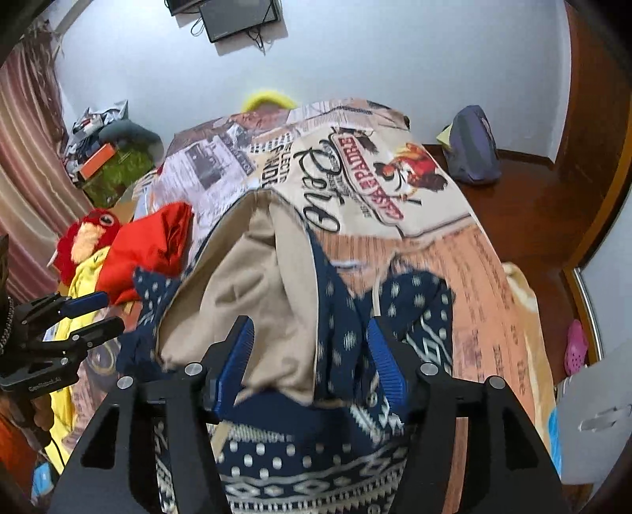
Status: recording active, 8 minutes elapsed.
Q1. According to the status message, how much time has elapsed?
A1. 8 minutes

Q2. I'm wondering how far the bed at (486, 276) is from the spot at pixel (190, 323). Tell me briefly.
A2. approx 358 mm

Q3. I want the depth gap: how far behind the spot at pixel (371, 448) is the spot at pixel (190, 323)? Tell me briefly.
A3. Just about 81 mm.

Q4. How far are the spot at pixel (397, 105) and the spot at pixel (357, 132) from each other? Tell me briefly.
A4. It's about 974 mm.

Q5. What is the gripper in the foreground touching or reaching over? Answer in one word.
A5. Garment

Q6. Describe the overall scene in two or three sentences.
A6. A patterned navy garment with a beige lining lies on a bed covered with a printed sheet, with black grippers with blue pads in the foreground. Red and yellow fabrics and a red plush-looking item are piled on the left. A grey bag rests on the brown floor near a wooden door frame at the right.

